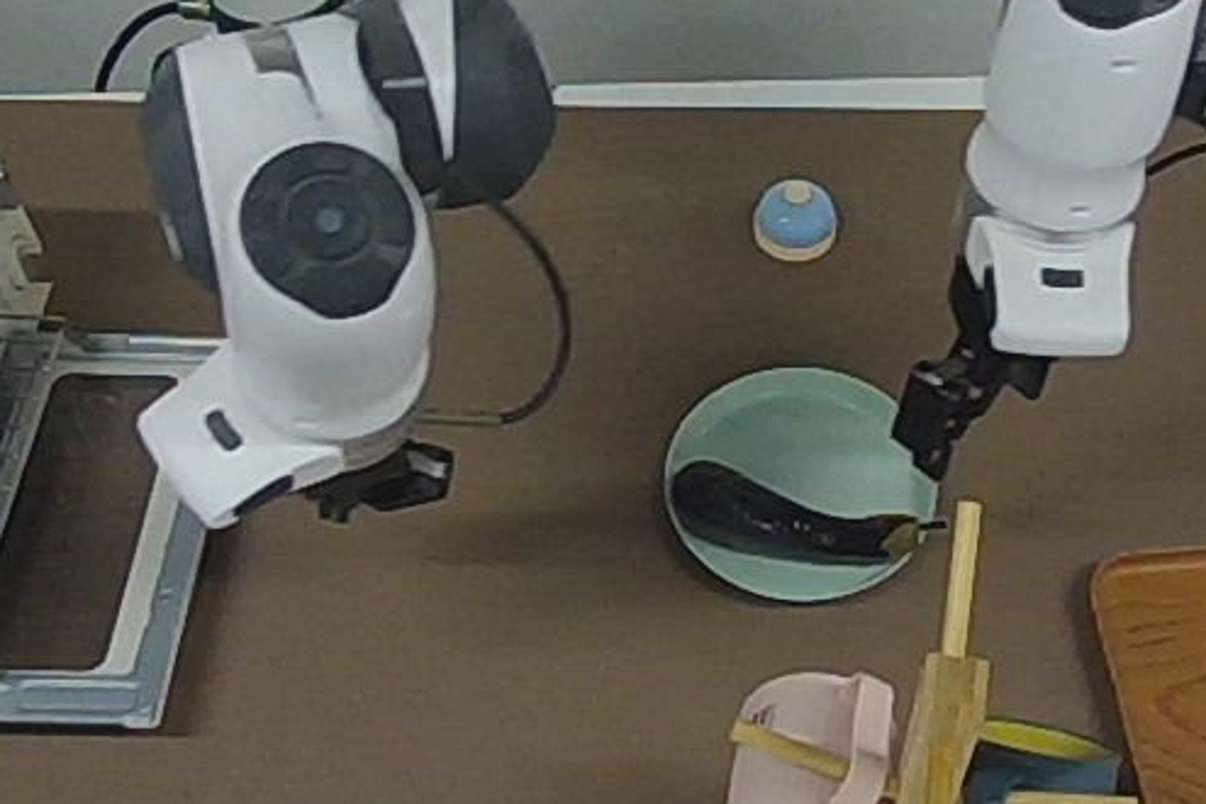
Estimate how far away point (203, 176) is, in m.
0.621
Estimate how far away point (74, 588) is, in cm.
96.6
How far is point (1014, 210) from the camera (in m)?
0.723
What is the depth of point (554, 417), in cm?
106.4
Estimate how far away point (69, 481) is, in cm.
101.3
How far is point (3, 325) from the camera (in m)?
1.033
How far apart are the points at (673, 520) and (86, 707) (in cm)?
37.6
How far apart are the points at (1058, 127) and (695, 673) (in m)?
0.440
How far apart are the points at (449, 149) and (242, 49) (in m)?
0.095
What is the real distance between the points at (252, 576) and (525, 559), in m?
0.179
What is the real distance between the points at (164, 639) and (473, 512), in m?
0.209
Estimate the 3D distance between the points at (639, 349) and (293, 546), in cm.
28.0
